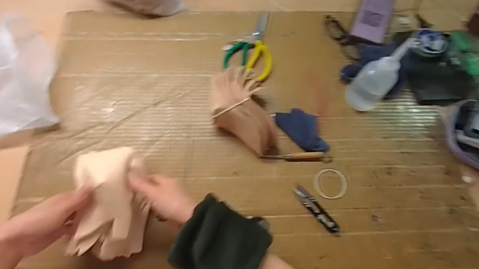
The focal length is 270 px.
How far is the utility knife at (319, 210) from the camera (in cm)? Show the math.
Edges: (295, 187), (339, 233)
True size parallel to the image plane ≈ 11.1 cm
Size in the image = sqrt((339 - 295)^2 + (233 - 187)^2) = 64 px
Distance from the camera = focal length * true size / size in the image = 270 * 11.1 / 64 = 46.8 cm
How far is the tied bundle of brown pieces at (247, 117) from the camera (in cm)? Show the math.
Edges: (228, 68), (260, 156)
True size parallel to the image plane ≈ 17.3 cm
Size in the image = sqrt((260 - 228)^2 + (156 - 68)^2) = 94 px
Distance from the camera = focal length * true size / size in the image = 270 * 17.3 / 94 = 49.7 cm
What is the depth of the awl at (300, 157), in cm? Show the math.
Edges: (262, 155), (332, 157)
True size parallel to the image plane ≈ 13.0 cm
Size in the image = sqrt((332 - 262)^2 + (157 - 155)^2) = 70 px
Distance from the camera = focal length * true size / size in the image = 270 * 13.0 / 70 = 50.1 cm
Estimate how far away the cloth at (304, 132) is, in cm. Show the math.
Edges: (285, 112), (325, 152)
True size parallel to the image plane ≈ 11.2 cm
Size in the image = sqrt((325 - 285)^2 + (152 - 112)^2) = 57 px
Distance from the camera = focal length * true size / size in the image = 270 * 11.2 / 57 = 53.1 cm
